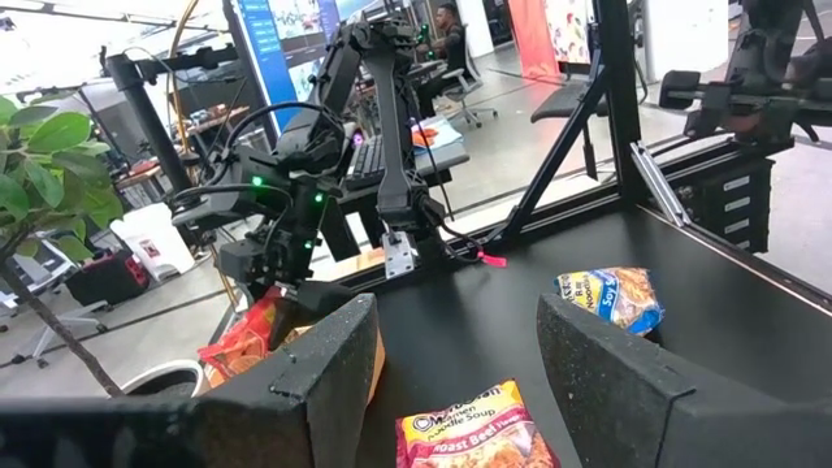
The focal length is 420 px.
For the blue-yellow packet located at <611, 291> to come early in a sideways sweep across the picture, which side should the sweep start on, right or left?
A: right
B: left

A: right

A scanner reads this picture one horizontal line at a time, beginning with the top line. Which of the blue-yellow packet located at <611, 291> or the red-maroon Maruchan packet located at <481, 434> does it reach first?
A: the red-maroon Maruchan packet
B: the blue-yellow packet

B: the blue-yellow packet

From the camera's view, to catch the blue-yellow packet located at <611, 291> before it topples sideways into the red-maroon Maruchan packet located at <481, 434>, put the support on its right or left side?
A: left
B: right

A: left

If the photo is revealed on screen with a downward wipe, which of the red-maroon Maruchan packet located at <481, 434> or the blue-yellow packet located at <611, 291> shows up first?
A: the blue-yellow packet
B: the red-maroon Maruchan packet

A: the blue-yellow packet

